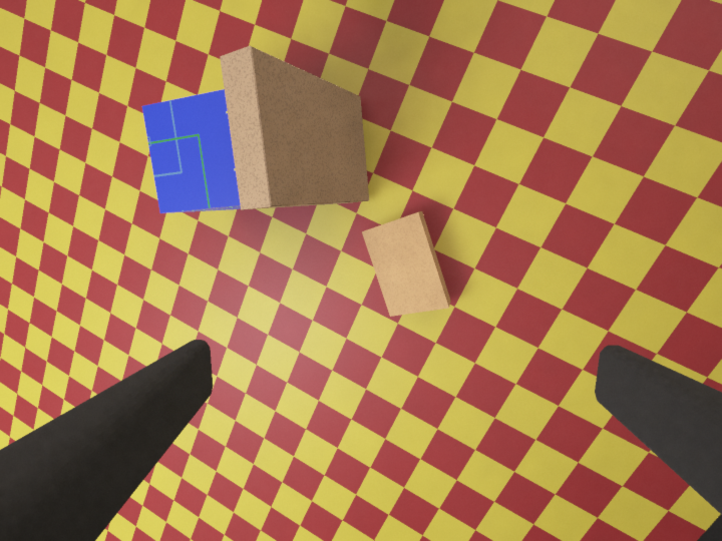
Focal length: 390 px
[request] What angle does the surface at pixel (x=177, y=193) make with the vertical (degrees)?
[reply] 90
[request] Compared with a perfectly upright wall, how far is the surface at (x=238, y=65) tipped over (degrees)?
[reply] 79
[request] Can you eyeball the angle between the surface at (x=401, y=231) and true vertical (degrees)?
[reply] 67
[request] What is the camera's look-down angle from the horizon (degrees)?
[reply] 71
